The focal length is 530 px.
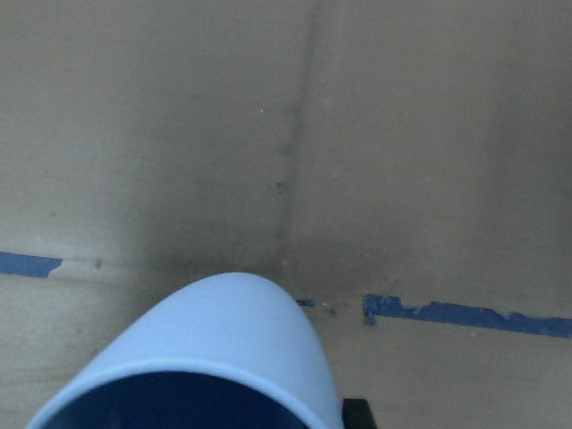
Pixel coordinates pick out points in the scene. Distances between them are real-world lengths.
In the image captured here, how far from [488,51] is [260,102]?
11.5 centimetres

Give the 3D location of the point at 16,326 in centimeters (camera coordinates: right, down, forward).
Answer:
(-13.0, 5.4, 25.9)

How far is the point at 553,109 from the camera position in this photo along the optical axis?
261 millimetres

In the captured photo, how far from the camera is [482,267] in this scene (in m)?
0.263

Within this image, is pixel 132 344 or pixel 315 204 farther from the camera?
pixel 315 204

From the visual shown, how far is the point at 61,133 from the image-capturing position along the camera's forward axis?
25.7 centimetres

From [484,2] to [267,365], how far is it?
0.215 meters

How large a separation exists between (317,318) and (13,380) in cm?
15.1

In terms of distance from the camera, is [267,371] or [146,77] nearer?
[267,371]

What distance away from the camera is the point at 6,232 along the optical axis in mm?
258

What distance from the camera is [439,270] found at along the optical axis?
26.3 centimetres

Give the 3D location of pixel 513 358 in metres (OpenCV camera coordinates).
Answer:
(0.116, 0.074, 0.265)

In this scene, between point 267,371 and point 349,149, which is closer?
point 267,371

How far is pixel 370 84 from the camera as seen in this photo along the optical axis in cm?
25.9

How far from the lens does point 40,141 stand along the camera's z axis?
10.10 inches

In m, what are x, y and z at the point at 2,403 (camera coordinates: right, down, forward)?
(-0.138, 0.092, 0.260)

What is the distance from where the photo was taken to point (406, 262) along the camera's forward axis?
0.861ft

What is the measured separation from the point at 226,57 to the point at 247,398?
0.156 metres

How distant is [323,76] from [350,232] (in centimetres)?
7.7

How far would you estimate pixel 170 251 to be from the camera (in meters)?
0.260

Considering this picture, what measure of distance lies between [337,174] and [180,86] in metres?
0.086
